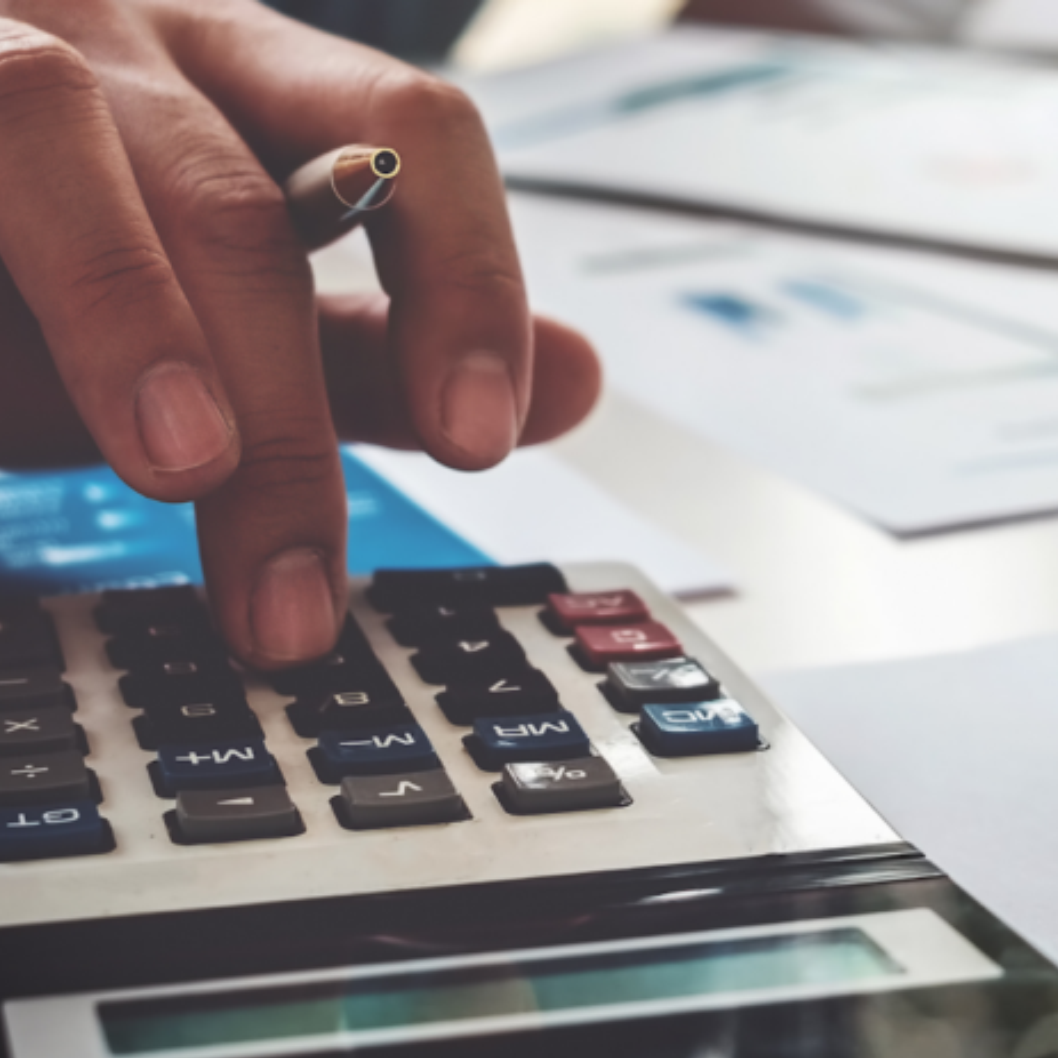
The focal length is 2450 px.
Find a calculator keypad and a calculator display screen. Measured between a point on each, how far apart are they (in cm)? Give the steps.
Calculator keypad: at (321, 707), depth: about 30.7 cm
Calculator display screen: at (492, 990), depth: about 25.5 cm
Offset across the image: about 3.4 cm
Depth offset = 30.7 - 25.5 = 5.2 cm
Distance = sqrt(offset across the image^2 + depth offset^2) = sqrt(3.4^2 + 5.2^2) = 6.2 cm
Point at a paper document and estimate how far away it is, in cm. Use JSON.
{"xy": [887, 380], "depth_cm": 51.2}
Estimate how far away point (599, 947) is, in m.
0.26
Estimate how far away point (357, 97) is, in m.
0.38
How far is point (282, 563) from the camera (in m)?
0.33
